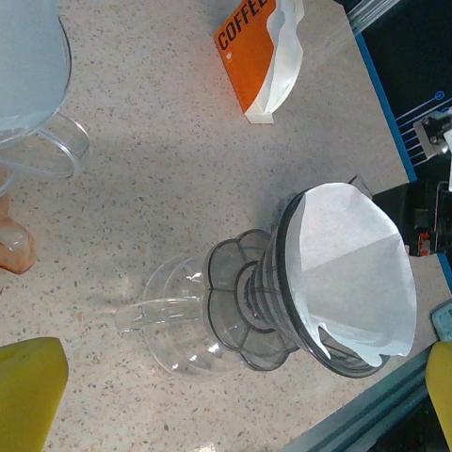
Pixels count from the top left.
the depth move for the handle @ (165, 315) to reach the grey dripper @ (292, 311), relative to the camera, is closer
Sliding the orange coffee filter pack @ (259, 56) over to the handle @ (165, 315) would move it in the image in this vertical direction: down.
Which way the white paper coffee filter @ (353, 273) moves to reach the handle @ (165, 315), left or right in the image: left.
